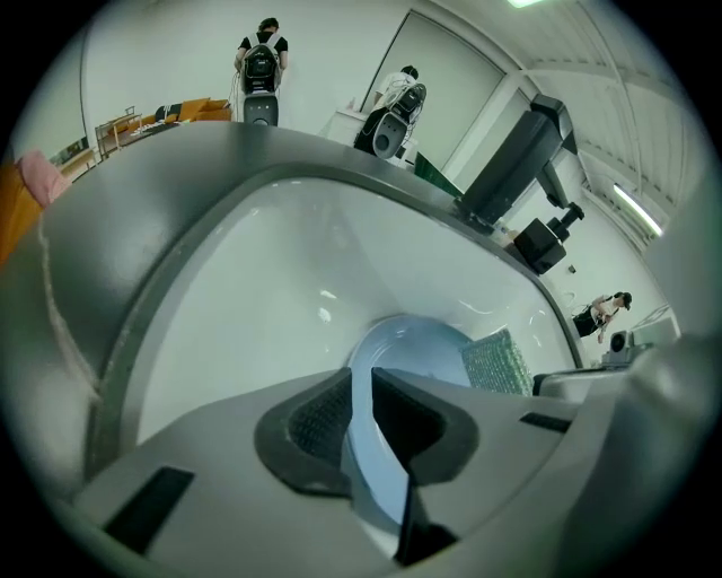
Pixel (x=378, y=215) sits 14.2 cm from the camera.
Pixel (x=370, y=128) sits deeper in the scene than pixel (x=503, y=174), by 123.0 cm.
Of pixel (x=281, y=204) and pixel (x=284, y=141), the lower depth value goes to pixel (x=281, y=204).
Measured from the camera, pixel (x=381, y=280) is 17.9 cm away.
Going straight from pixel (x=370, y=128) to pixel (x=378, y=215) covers 197.0 cm.
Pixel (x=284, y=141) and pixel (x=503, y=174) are 22.7 cm apart.
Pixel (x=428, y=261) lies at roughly 17.5 cm from the camera.
